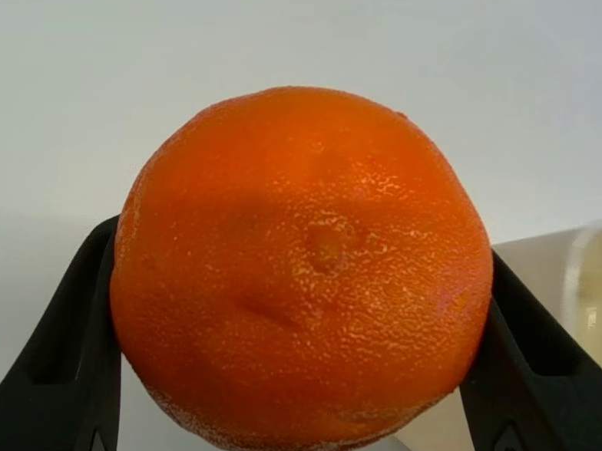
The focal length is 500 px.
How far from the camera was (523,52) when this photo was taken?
301 mm

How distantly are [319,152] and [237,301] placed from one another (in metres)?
0.025

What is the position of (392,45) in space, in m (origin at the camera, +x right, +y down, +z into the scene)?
(0.049, -0.099, 0.283)

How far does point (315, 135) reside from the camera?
7.7cm

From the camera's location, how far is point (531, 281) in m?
0.161

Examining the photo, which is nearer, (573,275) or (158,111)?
(573,275)

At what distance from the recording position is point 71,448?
6.2 cm

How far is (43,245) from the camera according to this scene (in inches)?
8.96

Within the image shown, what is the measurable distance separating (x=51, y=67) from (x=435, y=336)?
24.1 centimetres

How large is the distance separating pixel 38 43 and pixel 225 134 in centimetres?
21.7

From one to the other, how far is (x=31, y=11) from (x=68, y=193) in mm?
97

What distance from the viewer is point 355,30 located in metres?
0.280

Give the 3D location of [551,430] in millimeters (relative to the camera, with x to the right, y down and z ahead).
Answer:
(35, 29, 72)

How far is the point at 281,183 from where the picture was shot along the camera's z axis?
2.87 inches

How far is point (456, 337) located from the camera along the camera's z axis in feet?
0.256

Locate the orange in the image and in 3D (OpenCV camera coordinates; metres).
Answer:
[301,273], at (0.000, 0.007, 0.069)

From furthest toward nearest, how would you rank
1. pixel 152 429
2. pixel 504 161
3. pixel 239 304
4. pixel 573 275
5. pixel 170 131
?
pixel 504 161 → pixel 170 131 → pixel 152 429 → pixel 573 275 → pixel 239 304

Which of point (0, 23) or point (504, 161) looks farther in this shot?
point (504, 161)
